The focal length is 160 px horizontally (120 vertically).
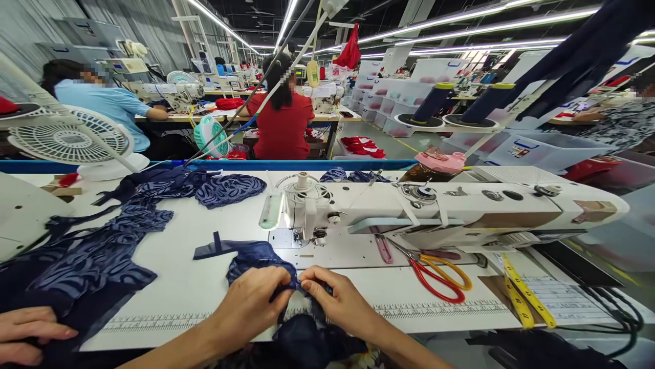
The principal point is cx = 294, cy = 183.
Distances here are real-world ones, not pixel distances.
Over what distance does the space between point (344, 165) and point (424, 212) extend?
56.8cm

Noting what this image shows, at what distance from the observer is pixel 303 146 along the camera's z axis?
3.713 feet

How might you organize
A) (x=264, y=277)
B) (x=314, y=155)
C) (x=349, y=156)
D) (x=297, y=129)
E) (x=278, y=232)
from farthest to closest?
(x=314, y=155) > (x=349, y=156) > (x=297, y=129) > (x=278, y=232) > (x=264, y=277)

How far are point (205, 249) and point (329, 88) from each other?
1.492 metres

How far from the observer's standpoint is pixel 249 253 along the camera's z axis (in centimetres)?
32.9

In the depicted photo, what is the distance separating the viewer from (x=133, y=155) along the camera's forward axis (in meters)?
0.599

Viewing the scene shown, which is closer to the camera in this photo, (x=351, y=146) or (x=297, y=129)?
(x=297, y=129)

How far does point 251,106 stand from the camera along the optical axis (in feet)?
2.997

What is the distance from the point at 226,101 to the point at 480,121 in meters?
1.472

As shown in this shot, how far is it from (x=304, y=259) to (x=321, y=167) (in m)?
0.509

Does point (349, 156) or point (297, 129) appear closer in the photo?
point (297, 129)

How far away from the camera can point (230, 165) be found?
687mm

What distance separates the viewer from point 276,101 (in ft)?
2.729

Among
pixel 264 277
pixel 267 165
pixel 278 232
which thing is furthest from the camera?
pixel 267 165

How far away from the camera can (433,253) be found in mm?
372

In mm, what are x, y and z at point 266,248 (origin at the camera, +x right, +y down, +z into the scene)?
(-59, 182, 339)

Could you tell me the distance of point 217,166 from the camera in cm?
66.9

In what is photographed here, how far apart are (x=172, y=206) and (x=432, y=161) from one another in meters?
0.743

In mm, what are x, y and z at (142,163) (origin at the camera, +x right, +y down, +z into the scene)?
(-569, -99, 603)

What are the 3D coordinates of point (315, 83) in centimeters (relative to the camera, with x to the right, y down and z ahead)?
(4.5, -28.8, 34.9)

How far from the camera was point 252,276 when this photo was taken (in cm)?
23.9

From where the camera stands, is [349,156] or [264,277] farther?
[349,156]

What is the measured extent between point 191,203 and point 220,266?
0.256 metres
